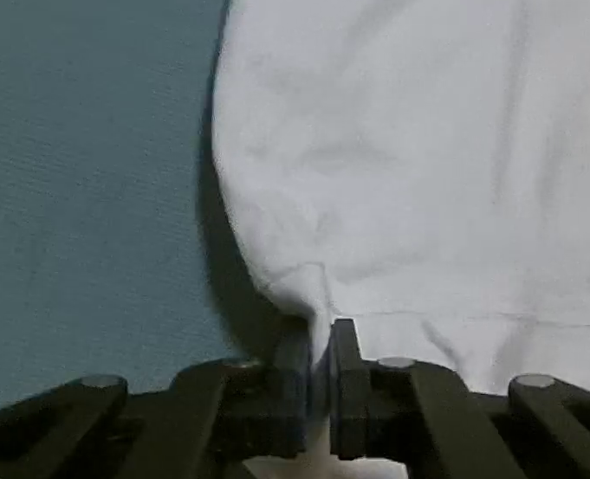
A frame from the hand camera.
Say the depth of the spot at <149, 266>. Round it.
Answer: 17 centimeters
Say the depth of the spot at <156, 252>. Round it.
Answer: 17 centimeters
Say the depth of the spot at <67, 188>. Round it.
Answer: 16 centimeters
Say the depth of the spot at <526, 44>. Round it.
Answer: 27 centimeters
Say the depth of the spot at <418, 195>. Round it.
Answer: 21 centimeters
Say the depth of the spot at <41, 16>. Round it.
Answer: 17 centimeters
